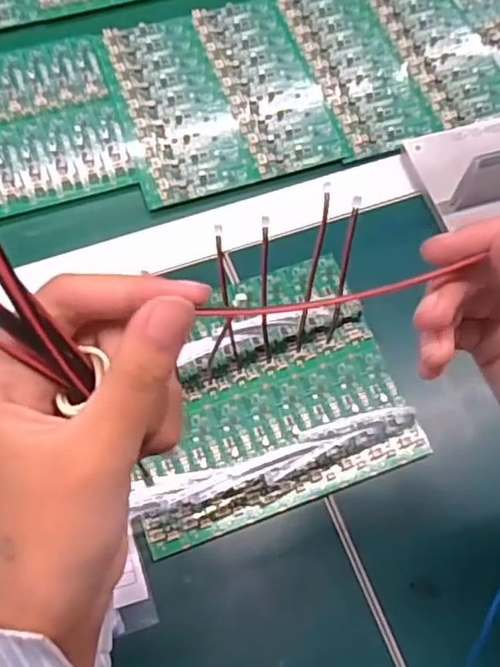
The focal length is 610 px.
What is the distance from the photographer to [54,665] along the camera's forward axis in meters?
0.184

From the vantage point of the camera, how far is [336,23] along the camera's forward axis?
57.8 cm

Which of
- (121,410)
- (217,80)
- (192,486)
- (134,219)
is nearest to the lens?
(121,410)

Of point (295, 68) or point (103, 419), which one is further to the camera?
point (295, 68)

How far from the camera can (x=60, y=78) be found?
538mm

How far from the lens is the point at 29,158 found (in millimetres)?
504

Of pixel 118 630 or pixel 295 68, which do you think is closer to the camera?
pixel 118 630

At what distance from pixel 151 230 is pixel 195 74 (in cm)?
16.8

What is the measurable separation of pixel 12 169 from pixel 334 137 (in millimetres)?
265

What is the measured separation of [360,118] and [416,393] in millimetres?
246

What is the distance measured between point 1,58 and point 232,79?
205 millimetres

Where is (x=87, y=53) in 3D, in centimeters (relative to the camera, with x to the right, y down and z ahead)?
(-14.4, -24.5, 55.0)

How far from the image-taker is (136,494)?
13.41 inches

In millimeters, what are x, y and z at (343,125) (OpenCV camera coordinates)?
(78, -175, 533)

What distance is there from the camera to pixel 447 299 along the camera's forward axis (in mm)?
202

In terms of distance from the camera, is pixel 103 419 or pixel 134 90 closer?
pixel 103 419

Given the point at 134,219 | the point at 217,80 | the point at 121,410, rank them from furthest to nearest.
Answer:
the point at 217,80
the point at 134,219
the point at 121,410

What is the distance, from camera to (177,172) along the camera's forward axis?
0.505 m

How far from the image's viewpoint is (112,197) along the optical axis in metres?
0.497

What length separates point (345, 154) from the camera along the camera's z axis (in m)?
0.518

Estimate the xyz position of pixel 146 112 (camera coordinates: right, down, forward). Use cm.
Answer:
(-8.8, -18.6, 52.7)

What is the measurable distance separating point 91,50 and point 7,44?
0.076m
